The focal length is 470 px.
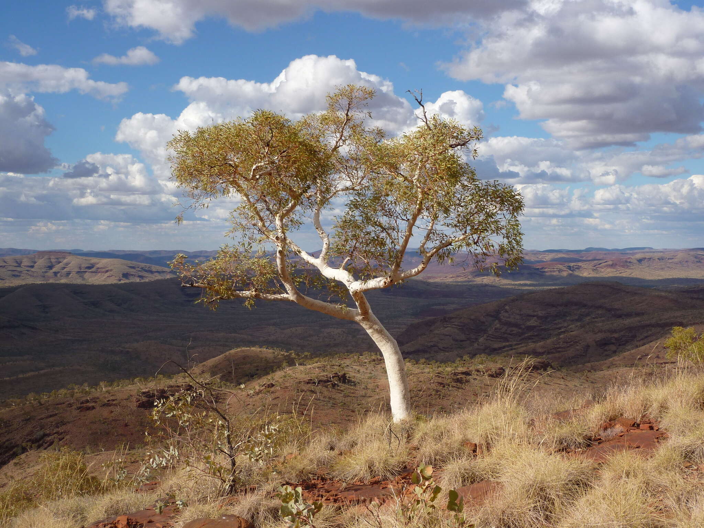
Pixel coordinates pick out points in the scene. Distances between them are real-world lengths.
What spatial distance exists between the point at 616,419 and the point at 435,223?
4.68 metres

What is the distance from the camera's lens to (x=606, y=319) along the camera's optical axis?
50.5m

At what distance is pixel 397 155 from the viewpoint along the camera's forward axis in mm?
9562

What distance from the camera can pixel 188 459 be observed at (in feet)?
19.6

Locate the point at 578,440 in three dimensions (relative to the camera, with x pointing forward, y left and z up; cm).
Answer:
(619, -298, -232)

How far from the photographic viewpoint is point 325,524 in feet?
14.0

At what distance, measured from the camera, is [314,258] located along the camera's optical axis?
10.9 m

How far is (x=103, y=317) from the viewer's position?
2896 inches

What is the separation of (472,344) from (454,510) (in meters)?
48.0

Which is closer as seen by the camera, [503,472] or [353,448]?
[503,472]

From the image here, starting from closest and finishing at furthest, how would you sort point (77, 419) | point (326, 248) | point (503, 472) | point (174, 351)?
point (503, 472) → point (326, 248) → point (77, 419) → point (174, 351)

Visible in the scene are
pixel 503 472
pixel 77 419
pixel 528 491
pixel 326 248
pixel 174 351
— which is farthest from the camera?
pixel 174 351

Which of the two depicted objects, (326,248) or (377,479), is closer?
(377,479)

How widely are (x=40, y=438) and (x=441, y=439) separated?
56.9 ft

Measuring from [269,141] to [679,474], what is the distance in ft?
28.0

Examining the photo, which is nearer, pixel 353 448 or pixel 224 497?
pixel 224 497

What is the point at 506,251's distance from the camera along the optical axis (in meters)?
9.60

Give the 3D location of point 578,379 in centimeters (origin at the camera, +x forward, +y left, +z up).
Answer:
(2322, -1118, -570)

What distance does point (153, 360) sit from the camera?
4325 cm

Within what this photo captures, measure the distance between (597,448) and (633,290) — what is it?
6408 centimetres

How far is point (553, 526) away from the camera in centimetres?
387

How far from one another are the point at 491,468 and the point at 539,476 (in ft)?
3.29

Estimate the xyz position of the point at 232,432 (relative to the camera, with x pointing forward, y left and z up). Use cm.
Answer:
(670, 170, -240)
